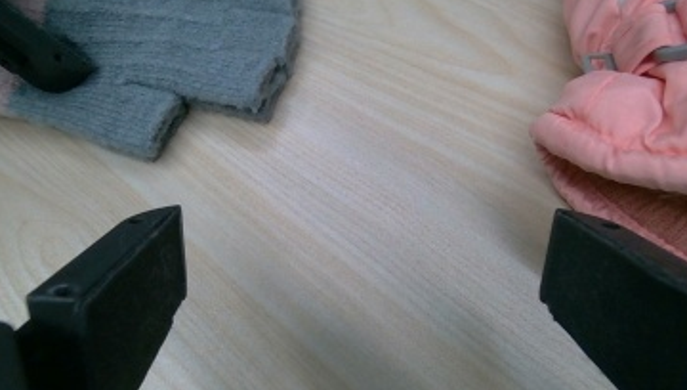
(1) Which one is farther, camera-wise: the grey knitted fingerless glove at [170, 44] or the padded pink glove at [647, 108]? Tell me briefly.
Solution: The grey knitted fingerless glove is the farther one.
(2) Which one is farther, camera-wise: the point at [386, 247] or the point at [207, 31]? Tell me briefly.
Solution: The point at [207, 31] is the farther one.
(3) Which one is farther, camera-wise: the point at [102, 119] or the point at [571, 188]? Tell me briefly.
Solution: The point at [102, 119] is the farther one.
